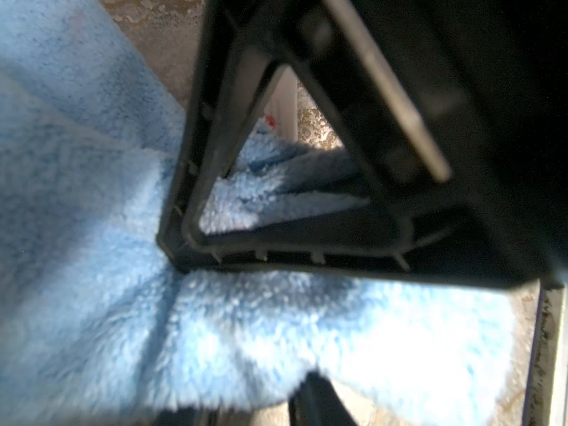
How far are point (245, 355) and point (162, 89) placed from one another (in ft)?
0.370

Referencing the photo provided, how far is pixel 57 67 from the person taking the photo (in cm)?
9.4

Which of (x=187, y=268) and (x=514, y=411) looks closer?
(x=187, y=268)

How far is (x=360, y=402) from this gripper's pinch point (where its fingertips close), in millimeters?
61

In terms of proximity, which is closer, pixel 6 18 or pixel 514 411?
pixel 6 18

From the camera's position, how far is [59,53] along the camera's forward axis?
0.310ft

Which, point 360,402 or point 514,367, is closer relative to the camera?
point 360,402

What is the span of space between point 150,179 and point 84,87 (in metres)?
0.065

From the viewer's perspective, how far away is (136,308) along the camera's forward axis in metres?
0.072

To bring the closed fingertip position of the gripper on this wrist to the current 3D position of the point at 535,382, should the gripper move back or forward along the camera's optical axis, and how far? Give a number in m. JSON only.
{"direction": "forward", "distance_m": 0.070}

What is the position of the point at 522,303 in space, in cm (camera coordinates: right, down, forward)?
(15.2, 5.5, 17.4)

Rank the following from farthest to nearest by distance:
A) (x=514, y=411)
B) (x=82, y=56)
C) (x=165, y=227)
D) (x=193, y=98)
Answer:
(x=514, y=411) → (x=82, y=56) → (x=165, y=227) → (x=193, y=98)

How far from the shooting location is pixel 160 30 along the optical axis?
11.3cm

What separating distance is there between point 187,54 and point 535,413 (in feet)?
0.902

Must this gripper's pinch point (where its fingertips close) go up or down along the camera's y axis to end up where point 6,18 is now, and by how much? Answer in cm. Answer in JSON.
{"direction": "up", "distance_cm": 12.6}

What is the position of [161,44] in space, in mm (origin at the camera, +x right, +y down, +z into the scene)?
(-62, -80, 112)

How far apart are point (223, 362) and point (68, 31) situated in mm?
146

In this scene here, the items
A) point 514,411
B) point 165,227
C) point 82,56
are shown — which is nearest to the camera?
point 165,227

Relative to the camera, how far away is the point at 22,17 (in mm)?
90

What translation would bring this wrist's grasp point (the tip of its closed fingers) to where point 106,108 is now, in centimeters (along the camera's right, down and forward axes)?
(-7.0, -9.2, 0.2)

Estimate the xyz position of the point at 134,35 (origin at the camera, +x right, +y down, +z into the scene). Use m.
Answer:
(-0.074, -0.082, 0.107)

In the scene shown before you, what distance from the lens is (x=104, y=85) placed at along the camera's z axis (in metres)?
0.099

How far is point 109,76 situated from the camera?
10.1 centimetres

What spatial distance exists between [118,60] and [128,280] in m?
0.097

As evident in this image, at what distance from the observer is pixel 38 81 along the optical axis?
0.089m

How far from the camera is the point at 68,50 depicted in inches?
3.79

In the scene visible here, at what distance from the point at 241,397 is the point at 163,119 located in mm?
107
